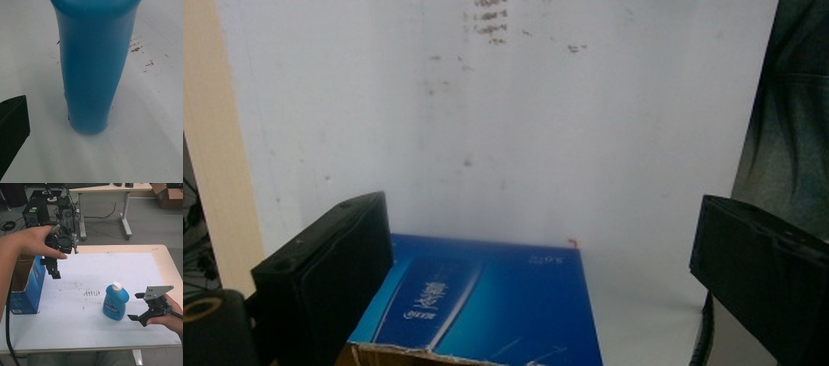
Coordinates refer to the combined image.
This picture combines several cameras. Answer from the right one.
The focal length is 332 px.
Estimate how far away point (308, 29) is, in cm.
31.2
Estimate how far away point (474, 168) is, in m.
0.33
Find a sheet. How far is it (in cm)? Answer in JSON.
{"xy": [503, 130], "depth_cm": 32.0}
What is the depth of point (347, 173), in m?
0.35
